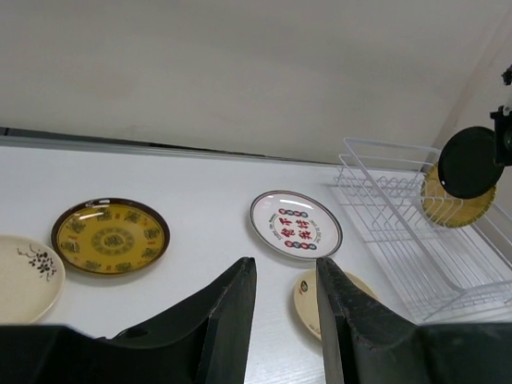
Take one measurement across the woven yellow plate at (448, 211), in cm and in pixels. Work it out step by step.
Physical size ≈ 15.7 cm
Edge pixels: (421, 189), (485, 212)
Apparent size = √((485 − 421)² + (212 − 189)²) = 68 px
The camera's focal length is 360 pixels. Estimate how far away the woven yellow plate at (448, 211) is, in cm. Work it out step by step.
Distance from the camera = focal length × physical size / apparent size = 360 × 15.7 / 68 = 83.1 cm
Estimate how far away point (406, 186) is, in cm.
94.5
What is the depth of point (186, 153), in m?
0.726
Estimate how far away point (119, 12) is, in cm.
55.1
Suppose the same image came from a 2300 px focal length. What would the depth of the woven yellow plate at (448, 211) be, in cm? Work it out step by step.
Distance from the camera = focal length × physical size / apparent size = 2300 × 15.7 / 68 = 531.0 cm
